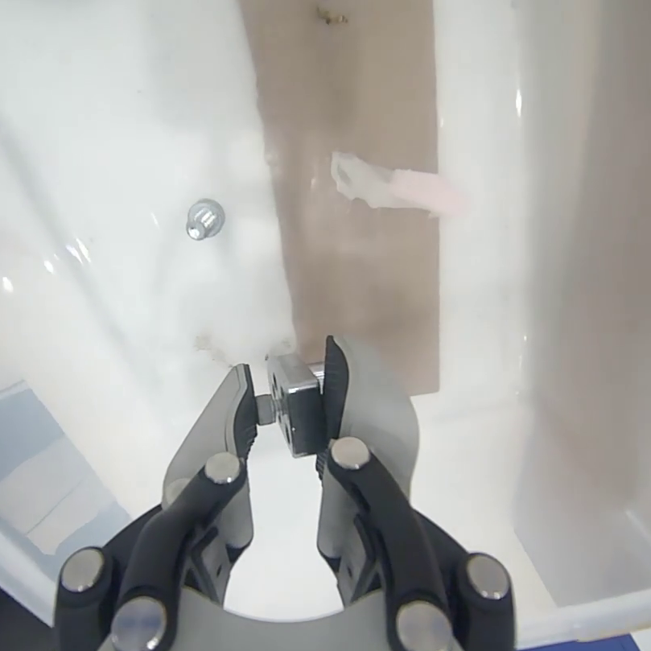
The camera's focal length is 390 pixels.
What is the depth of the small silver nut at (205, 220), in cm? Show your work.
Physical span ≈ 1.4 cm
Edges: (205, 199), (205, 238)
Span in pixels = 238 − 199 = 39 px
Depth = focal length × physical span ÷ span in pixels = 390 × 1.4 ÷ 39 = 14.0 cm
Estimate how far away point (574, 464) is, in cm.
16.1
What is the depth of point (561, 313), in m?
0.154
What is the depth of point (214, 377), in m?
0.179
